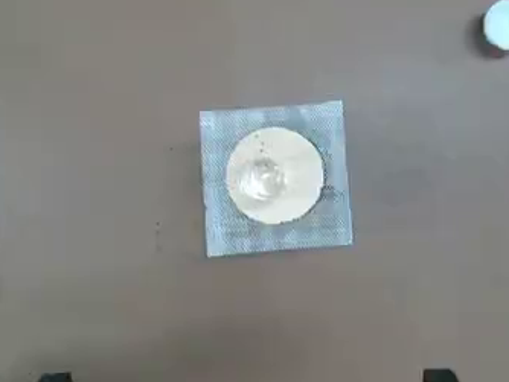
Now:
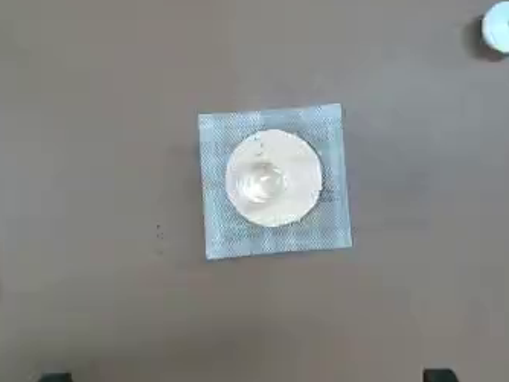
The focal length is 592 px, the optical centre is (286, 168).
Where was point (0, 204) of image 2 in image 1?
[0, 201]
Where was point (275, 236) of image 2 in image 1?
[276, 234]
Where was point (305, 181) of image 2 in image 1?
[306, 179]
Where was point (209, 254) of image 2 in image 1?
[210, 252]
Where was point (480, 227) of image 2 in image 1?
[481, 225]
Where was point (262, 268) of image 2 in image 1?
[263, 266]
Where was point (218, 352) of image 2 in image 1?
[218, 350]
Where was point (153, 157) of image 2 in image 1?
[153, 154]
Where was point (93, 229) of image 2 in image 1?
[93, 226]
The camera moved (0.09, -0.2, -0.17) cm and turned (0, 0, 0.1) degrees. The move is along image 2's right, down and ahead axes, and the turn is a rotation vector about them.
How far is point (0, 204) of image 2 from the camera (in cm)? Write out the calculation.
Same point in image 1: (0, 201)
Lens distortion: small
With the camera's turn undone = (0, 201) rotated by (0, 0, -0.1) degrees = (0, 201)
Shift in y = 201 - 204 = -3 px, too small to triangulate
Depth by eye ≈ 65.0 cm
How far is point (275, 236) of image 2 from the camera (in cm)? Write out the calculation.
Same point in image 1: (276, 234)
Lens distortion: small
With the camera's turn undone = (276, 234) rotated by (0, 0, -0.1) degrees = (276, 234)
Shift in y = 234 - 236 = -2 px, too small to triangulate
Depth by eye ≈ 51.3 cm
